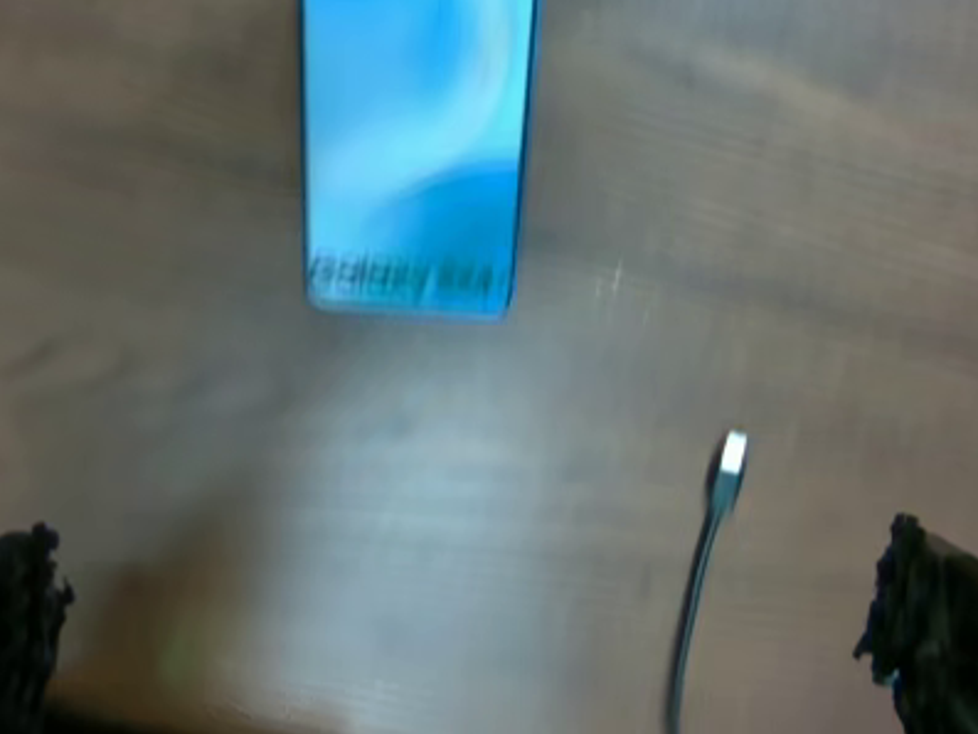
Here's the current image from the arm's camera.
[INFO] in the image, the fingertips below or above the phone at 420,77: below
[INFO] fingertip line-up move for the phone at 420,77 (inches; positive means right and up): -0.2, 0.9
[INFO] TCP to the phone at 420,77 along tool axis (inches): 7.5
